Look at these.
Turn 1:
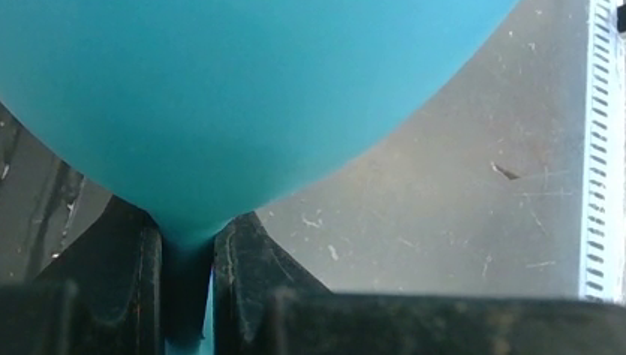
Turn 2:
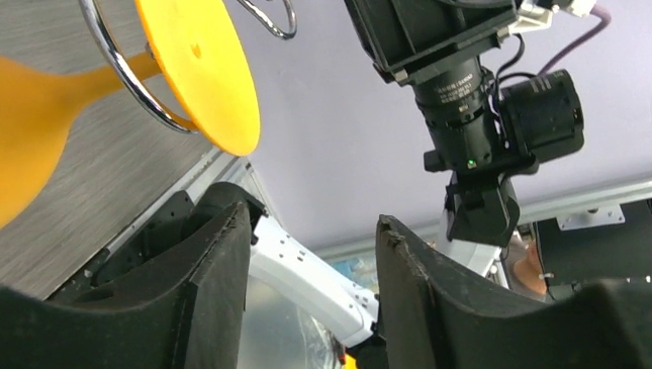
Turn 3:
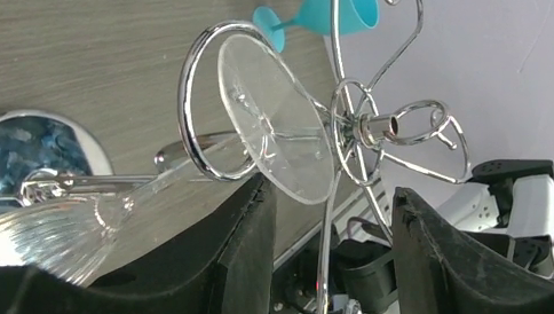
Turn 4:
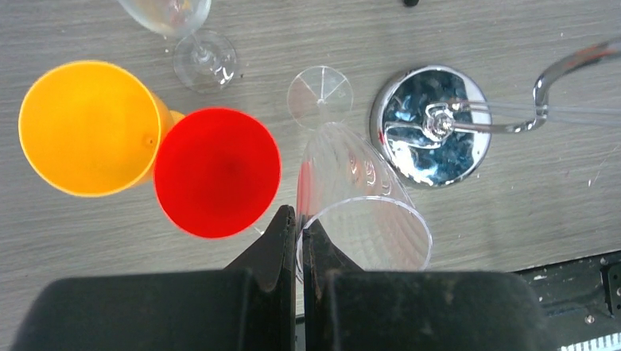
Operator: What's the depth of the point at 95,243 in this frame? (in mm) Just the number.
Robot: 368
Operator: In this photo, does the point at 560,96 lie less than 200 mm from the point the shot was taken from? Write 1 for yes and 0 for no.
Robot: 0
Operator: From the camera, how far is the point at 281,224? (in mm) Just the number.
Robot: 123
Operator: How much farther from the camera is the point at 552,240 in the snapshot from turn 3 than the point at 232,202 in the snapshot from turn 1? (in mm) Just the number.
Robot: 442
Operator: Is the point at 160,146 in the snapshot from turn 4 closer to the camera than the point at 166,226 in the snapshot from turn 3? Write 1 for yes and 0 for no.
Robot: 1
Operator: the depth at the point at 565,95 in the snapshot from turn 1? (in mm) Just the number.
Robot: 595
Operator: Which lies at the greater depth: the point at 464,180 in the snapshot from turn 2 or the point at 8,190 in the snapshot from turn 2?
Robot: point at 464,180 in the snapshot from turn 2
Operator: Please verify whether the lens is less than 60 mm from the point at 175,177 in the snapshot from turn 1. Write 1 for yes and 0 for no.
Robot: 0
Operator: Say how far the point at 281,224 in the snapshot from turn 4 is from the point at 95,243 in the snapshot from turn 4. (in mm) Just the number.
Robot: 335
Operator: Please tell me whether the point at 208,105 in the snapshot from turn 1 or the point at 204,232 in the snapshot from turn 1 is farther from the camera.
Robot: point at 204,232 in the snapshot from turn 1
